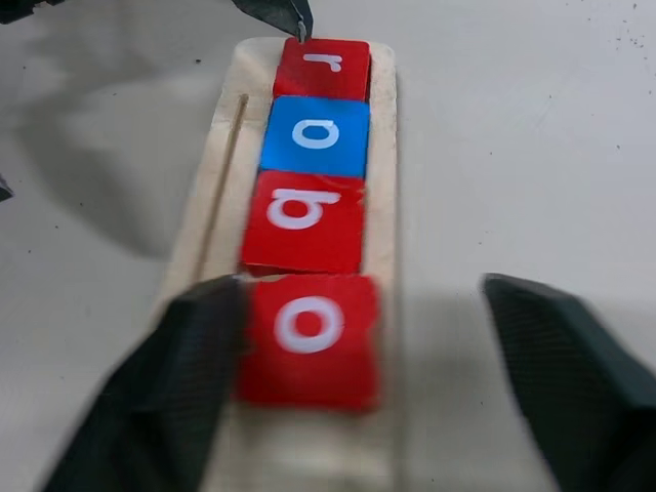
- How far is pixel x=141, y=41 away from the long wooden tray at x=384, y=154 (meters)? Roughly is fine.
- 0.11 m
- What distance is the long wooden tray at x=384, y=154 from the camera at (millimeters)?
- 128 mm
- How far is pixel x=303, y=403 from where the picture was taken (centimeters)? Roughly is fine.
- 8 cm
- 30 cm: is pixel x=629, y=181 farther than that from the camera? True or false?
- False
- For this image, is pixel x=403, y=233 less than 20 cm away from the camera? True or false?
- True
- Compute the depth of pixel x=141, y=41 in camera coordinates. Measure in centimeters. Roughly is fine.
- 16 cm
